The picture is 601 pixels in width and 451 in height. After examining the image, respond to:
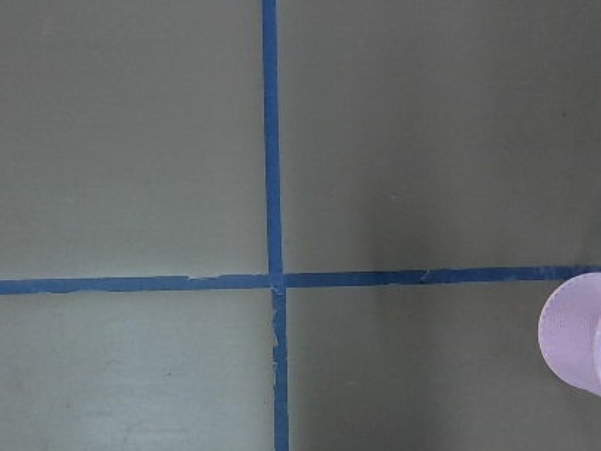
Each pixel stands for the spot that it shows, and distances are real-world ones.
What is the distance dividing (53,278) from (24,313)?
1.29 inches

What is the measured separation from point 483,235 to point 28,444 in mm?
357

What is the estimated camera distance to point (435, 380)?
480 mm

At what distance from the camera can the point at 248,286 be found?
1.569 feet

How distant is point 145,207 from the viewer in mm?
478

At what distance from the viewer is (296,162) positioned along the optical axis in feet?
1.583

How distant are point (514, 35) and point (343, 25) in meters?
0.120

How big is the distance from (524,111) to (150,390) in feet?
1.081

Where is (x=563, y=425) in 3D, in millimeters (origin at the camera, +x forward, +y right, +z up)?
(482, 186, -142)

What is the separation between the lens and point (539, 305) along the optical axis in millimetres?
484

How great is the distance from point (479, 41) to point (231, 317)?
26.1 cm

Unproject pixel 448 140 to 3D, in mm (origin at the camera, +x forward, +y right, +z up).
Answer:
(487, 104, 59)

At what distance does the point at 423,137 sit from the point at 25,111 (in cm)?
28.3

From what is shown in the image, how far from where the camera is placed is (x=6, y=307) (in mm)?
472

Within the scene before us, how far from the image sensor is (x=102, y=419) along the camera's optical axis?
47.2 cm

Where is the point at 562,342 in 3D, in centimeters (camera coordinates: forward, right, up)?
(43.9, 16.7, -7.5)

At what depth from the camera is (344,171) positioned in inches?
19.03

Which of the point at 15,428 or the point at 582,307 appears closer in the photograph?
the point at 582,307

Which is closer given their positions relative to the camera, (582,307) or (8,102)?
(582,307)

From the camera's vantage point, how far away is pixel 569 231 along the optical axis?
0.487 meters
